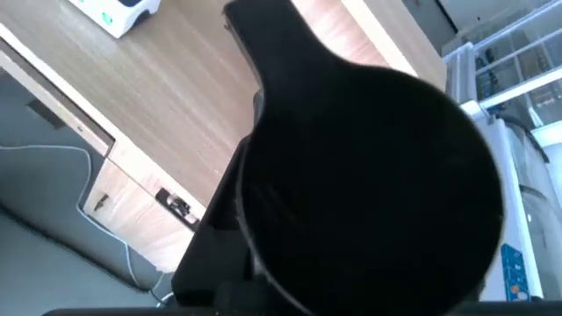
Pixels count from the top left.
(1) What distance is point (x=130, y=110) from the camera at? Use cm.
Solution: 43.6 cm
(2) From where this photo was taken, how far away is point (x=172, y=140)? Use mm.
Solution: 464 mm
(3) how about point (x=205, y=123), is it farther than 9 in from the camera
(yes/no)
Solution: yes
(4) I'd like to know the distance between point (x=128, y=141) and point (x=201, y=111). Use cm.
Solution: 13.8 cm
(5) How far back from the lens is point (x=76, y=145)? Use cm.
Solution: 92.8 cm
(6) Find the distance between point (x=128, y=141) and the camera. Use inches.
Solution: 16.7 in
